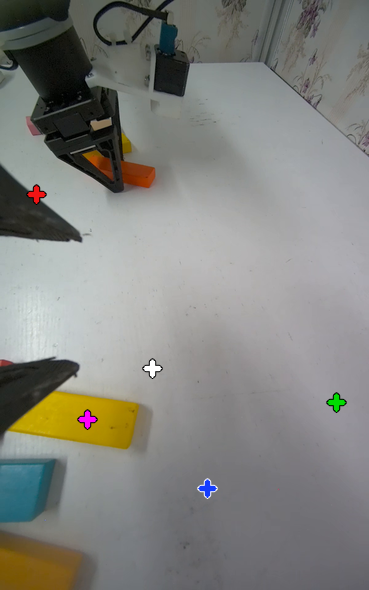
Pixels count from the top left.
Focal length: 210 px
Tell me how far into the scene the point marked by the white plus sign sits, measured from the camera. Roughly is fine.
18 centimetres
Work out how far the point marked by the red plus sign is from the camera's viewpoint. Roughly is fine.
26 centimetres
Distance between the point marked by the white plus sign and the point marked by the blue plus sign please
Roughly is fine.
9 centimetres
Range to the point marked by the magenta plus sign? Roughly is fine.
15 centimetres
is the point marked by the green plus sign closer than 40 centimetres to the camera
Yes
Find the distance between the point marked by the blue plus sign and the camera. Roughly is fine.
15 centimetres
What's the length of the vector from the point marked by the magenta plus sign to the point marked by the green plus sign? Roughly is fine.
19 centimetres
